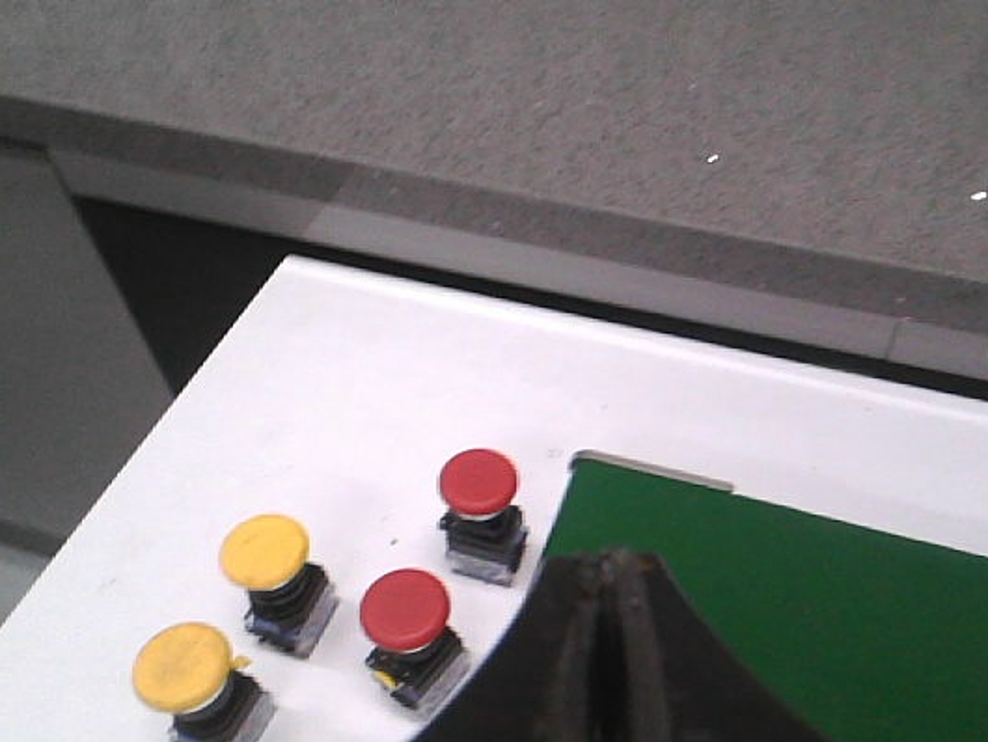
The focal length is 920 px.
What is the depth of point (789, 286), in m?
0.542
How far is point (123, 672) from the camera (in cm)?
44.3
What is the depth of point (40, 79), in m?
0.623
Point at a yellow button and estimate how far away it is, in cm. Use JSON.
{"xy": [263, 550], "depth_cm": 40.5}
